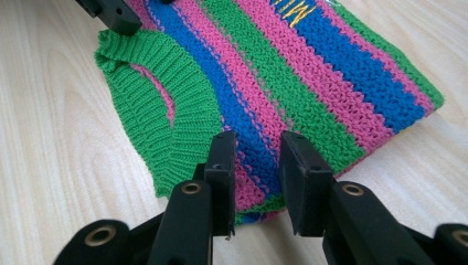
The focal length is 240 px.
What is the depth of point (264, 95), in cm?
10.5
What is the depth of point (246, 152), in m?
0.097
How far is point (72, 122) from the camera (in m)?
0.146
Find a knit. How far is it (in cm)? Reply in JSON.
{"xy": [258, 69], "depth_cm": 11.4}
